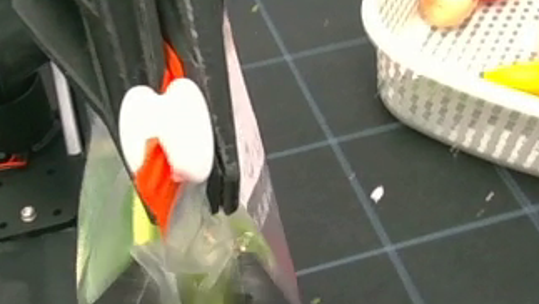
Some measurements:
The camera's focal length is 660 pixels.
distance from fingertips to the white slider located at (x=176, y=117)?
My estimate: 2.2in.
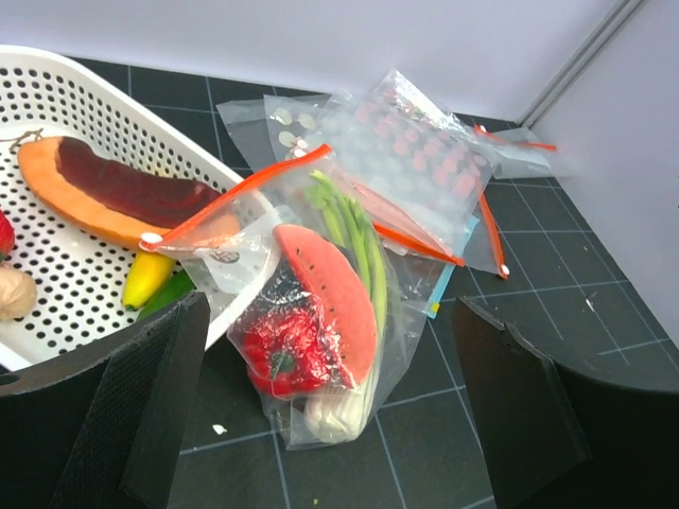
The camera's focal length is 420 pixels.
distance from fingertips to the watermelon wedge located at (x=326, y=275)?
My estimate: 8.4in.
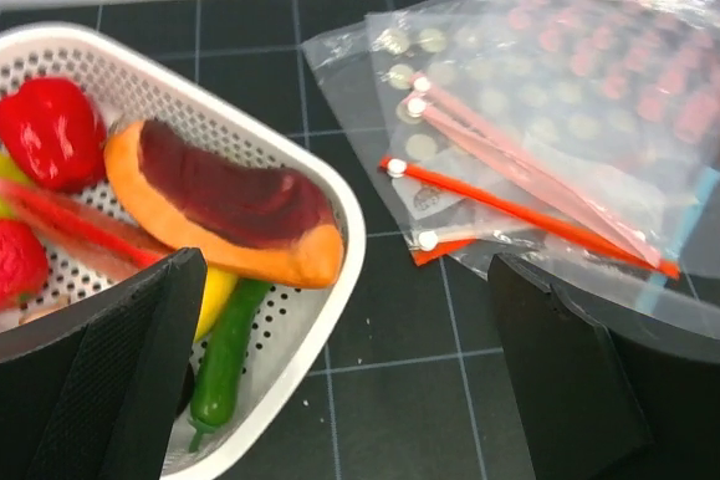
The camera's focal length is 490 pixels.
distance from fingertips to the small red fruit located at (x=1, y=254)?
My estimate: 12.2in.
